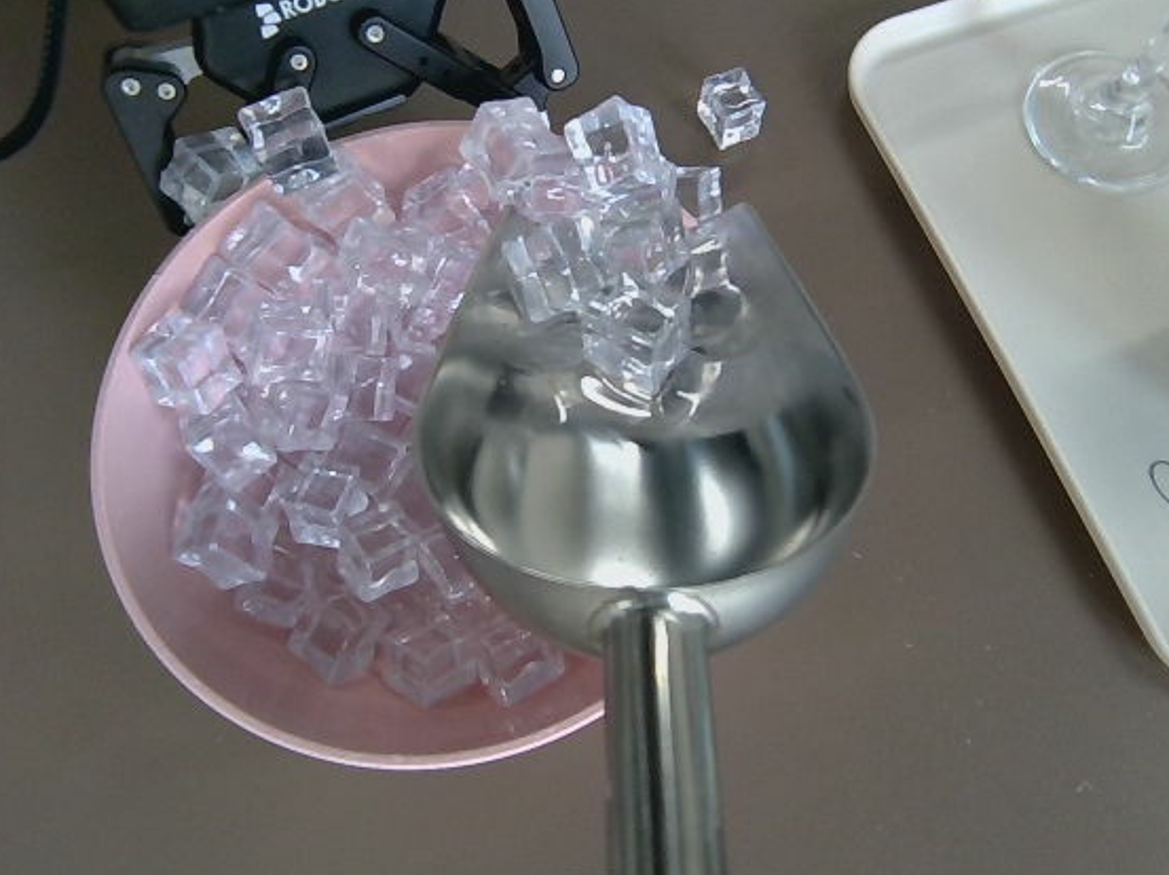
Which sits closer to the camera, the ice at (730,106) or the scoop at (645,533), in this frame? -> The scoop
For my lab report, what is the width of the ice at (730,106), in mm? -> 26 mm
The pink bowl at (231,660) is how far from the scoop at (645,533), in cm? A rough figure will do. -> 18 cm
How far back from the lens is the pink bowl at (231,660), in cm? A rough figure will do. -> 28 cm
